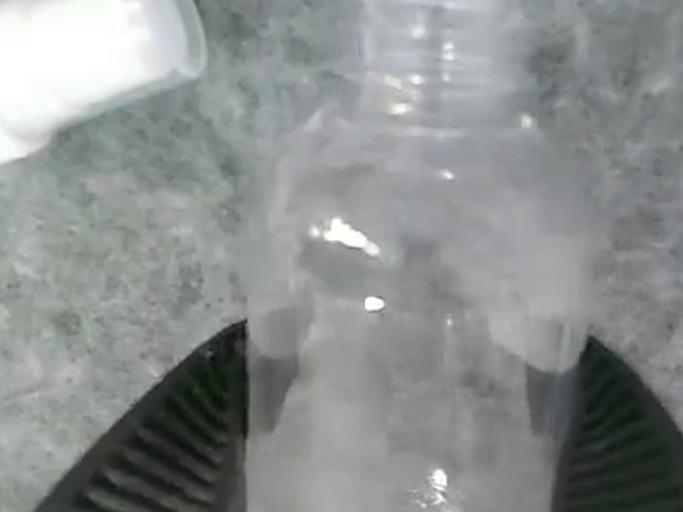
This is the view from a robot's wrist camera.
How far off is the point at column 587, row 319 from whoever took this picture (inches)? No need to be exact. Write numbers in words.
Five inches.
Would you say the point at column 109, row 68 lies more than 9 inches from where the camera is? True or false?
False.
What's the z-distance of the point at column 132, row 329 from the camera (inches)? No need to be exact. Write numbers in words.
Five inches.
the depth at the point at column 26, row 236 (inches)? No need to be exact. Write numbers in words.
Five inches.
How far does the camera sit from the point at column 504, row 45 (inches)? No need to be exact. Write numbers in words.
Four inches.
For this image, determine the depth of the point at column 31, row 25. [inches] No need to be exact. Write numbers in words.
Four inches.
